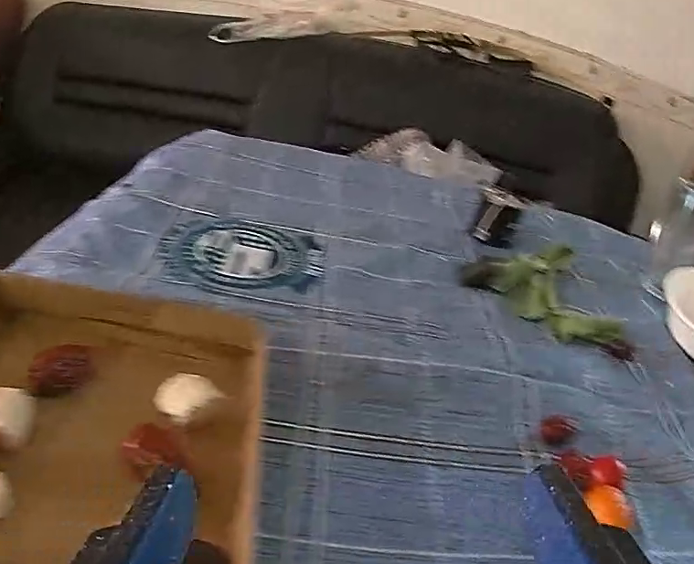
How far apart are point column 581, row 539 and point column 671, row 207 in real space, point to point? About 0.694 m.
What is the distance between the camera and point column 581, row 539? Roughly 0.078 m from the viewpoint.
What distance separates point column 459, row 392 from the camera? It's roughly 0.412 m from the lens.
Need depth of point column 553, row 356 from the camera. About 0.475 m from the camera.
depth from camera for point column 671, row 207 The depth is 0.640 m.
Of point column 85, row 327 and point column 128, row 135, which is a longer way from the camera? Probably point column 128, row 135.
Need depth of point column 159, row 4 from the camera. Point column 159, row 4 sits about 1.549 m away.
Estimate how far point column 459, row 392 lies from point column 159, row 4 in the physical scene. It's about 1.634 m.
